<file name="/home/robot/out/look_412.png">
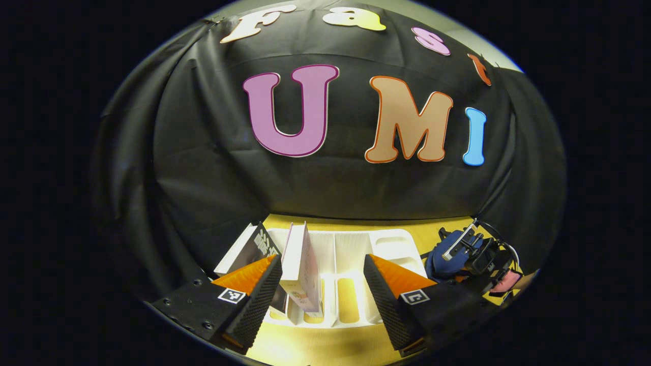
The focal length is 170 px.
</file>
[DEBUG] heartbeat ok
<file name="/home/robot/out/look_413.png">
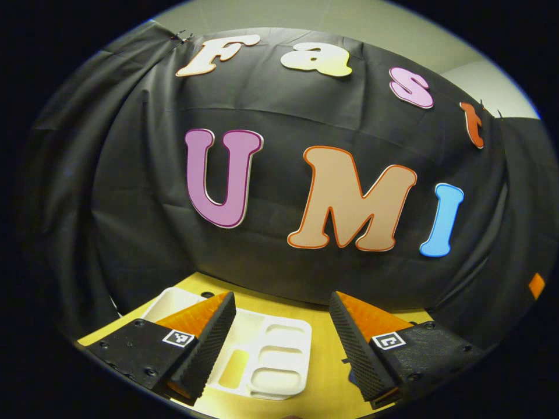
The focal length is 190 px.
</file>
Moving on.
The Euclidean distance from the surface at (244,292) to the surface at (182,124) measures 0.730 m.
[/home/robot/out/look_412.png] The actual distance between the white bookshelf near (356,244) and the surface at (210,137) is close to 0.596 m.
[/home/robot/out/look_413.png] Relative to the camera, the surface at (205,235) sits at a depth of 0.591 m.
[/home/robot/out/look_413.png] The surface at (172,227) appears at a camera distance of 0.616 m.
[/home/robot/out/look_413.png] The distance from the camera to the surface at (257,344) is 0.256 m.
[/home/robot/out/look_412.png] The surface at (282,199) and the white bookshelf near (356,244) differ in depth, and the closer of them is the white bookshelf near (356,244).
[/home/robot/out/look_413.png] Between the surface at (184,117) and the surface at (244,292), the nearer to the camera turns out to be the surface at (184,117).
